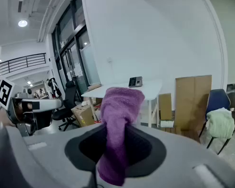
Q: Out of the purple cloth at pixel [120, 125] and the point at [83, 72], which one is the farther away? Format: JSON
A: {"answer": "point at [83, 72]"}
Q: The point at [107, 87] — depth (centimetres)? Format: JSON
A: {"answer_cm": 125.3}
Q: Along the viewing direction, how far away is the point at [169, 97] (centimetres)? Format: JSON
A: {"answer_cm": 103.0}
